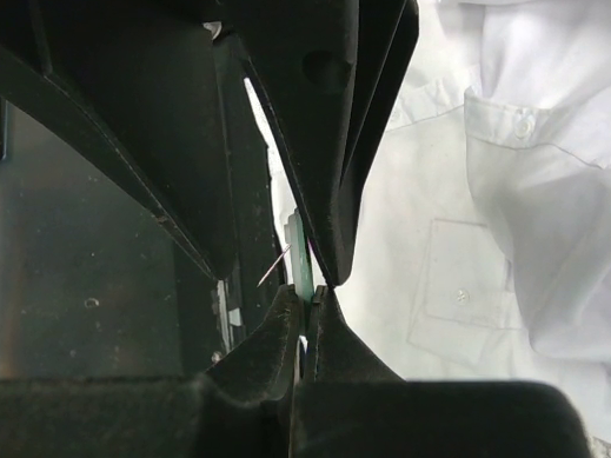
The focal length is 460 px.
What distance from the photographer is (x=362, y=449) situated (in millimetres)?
30

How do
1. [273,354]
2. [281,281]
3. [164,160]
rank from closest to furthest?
[273,354]
[164,160]
[281,281]

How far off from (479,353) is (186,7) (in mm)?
289

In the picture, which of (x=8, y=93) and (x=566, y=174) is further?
(x=566, y=174)

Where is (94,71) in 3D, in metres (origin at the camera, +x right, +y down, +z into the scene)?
(-0.041, -0.031, 0.092)

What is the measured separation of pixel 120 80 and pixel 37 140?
64.2 cm

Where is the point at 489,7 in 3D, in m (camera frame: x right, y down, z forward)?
(0.132, -0.159, 0.325)

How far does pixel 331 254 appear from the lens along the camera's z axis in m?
0.13

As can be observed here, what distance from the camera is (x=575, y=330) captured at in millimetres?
229

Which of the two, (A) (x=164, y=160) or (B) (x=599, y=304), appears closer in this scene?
(A) (x=164, y=160)

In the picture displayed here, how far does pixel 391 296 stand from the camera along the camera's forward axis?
36.1cm

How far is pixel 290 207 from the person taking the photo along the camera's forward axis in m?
0.42

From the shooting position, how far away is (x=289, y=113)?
0.09m

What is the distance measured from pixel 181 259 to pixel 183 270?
1.1cm

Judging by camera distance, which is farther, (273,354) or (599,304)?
(599,304)

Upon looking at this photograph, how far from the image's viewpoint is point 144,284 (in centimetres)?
50.4

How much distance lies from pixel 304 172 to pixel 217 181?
0.05m

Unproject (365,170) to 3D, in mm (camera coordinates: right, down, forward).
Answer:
(18, -18, 139)

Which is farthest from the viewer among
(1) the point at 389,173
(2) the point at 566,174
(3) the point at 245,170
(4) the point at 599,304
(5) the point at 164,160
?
(3) the point at 245,170

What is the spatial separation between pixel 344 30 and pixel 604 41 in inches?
12.17

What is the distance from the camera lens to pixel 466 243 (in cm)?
33.3

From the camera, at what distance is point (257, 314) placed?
42.8 centimetres

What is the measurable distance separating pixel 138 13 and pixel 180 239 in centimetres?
5.7
